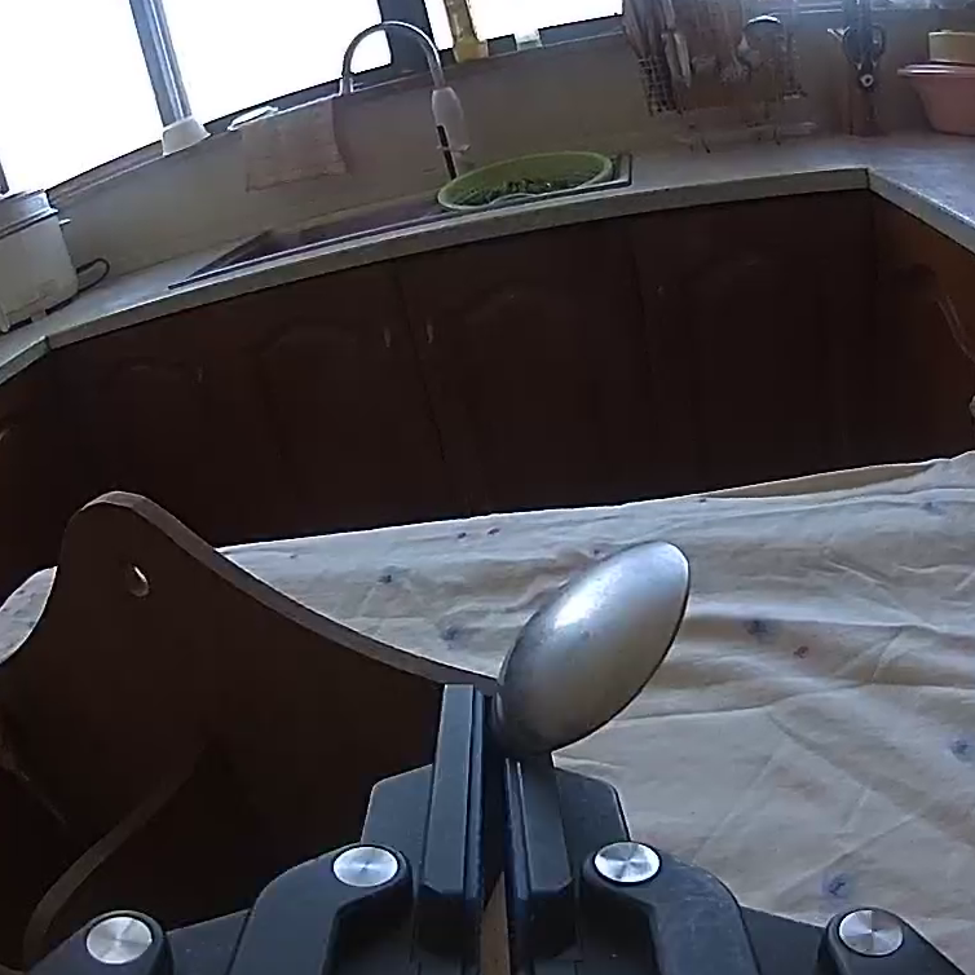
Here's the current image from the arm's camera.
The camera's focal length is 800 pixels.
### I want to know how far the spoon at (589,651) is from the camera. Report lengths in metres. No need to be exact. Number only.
0.10

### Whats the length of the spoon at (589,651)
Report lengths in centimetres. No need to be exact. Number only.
4

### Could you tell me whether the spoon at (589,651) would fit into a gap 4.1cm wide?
Yes

